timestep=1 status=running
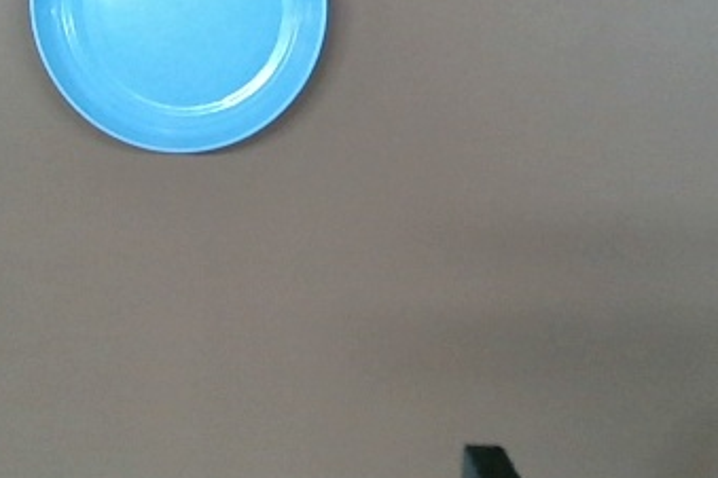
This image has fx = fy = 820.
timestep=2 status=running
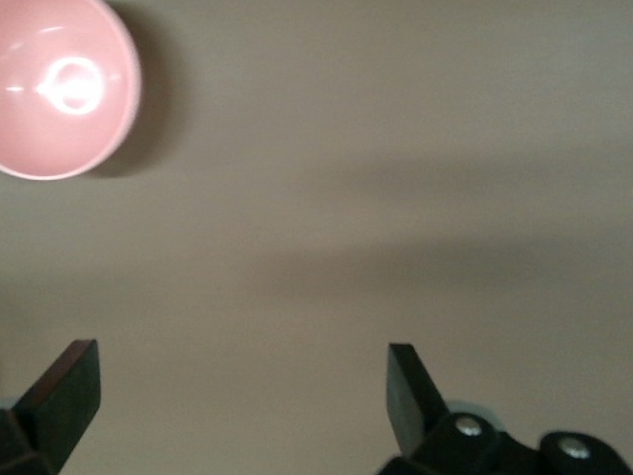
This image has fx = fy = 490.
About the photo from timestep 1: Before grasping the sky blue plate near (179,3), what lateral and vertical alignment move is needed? left by 5.7 cm; up by 12.5 cm
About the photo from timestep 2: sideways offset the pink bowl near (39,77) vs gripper left by 16.9 cm
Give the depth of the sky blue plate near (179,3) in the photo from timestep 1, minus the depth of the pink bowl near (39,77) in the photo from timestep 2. 19.8 cm
